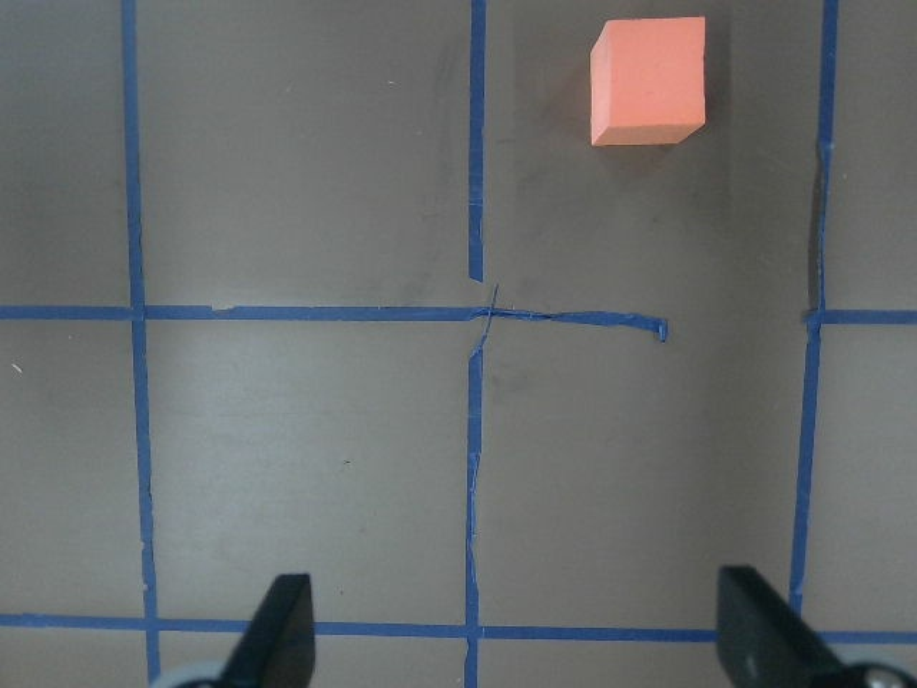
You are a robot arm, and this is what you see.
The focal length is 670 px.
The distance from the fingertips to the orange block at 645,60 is 13.3 in.
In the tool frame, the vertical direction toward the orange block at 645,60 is up.
